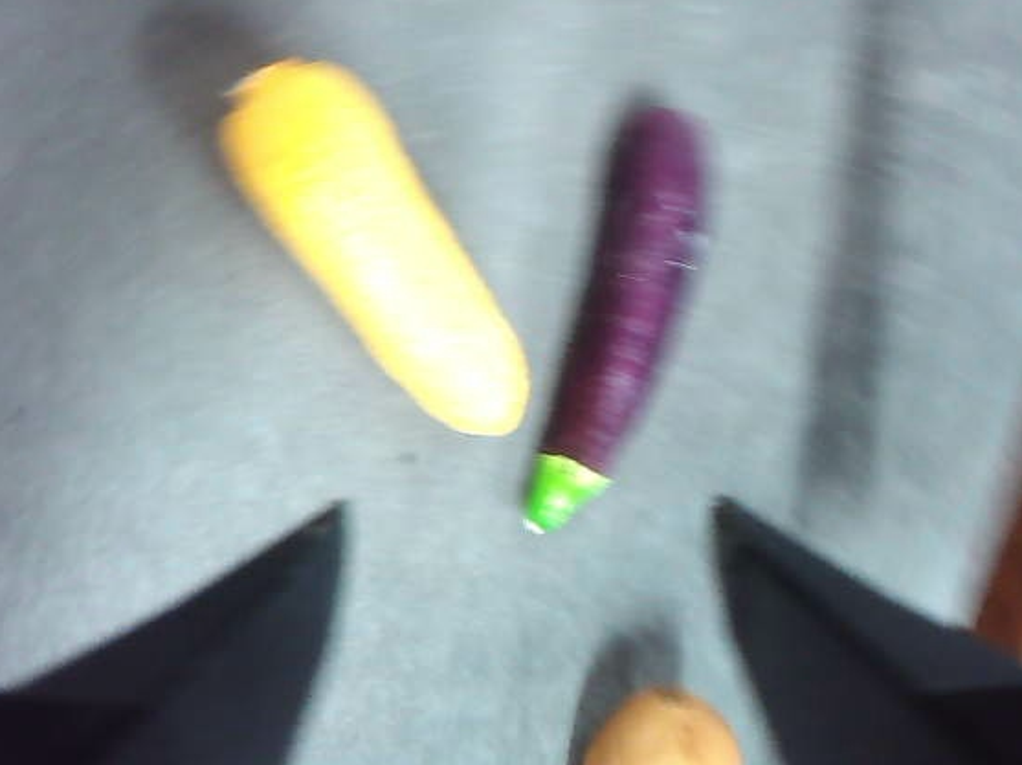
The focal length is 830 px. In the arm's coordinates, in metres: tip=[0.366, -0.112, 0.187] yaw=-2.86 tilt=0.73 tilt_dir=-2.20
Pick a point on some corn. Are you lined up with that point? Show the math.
Corn: at (373, 248)
Going straight down, the gripper lands at: (238, 474)
Gap right in the image ~ 0.028 m
Gap up in the image ~ 0.069 m
Image right, in the arm's axes = (cos(yaw), sin(yaw)) = (cos(-2.86), sin(-2.86)) = (-0.961, -0.278)
Image up, in the arm's axes = (-sin(yaw), cos(yaw)) = (0.278, -0.961)
Move = gap right * image right + gap up * image up = 0.028 * (-0.961, -0.278) + 0.069 * (0.278, -0.961) = (-0.008, -0.074) m
Goal = tip + move = (0.366, -0.112) + (-0.008, -0.074) = (0.358, -0.186) m
Length of the move = sqrt((-0.008)**2 + (-0.074)**2) = 0.074 m
Lined up (within 0.02 m)? 0.074 >= 0.02, so no
